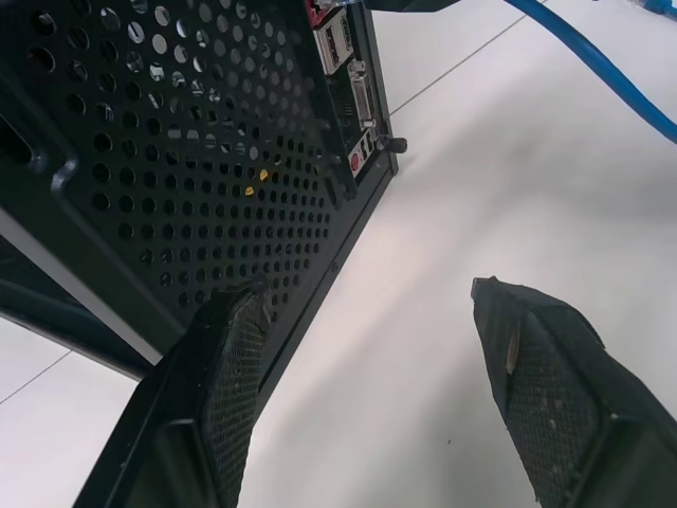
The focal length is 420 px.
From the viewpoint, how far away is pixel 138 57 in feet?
0.35

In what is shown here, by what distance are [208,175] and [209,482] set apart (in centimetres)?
9.6

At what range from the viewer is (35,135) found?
0.291 ft

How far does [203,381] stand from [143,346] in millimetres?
73

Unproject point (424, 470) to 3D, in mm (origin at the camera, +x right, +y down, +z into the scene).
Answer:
(31, 78, 151)

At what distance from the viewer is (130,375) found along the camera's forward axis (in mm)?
212

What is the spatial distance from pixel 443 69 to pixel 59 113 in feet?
1.07

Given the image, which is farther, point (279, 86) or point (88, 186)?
point (279, 86)

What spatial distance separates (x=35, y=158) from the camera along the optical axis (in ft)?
0.29

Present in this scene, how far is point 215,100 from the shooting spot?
132mm

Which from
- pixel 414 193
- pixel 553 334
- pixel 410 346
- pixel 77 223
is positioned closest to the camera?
pixel 553 334

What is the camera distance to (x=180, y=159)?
0.12 metres

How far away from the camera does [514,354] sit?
0.08 m

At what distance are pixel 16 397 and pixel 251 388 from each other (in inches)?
8.49

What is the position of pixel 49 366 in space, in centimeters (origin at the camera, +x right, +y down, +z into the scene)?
(-16.6, 6.4, 23.7)

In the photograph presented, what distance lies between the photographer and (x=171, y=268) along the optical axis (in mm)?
126

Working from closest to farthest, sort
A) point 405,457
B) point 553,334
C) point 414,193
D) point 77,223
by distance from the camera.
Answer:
1. point 553,334
2. point 77,223
3. point 405,457
4. point 414,193

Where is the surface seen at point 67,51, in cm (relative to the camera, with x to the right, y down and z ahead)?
(-6.0, -4.5, 9.1)

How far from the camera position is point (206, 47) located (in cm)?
12.5

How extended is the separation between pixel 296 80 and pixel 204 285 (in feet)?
0.29

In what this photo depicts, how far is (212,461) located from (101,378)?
0.638 feet

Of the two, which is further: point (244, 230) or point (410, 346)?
point (410, 346)

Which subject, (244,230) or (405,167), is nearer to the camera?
(244,230)
